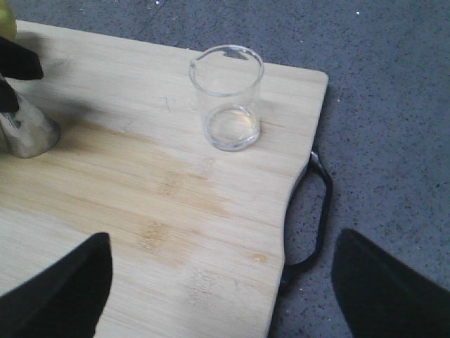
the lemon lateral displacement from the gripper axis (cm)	left: 19.4
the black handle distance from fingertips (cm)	10.2
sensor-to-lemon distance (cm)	31.1
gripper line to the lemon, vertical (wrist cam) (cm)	up: 7.2
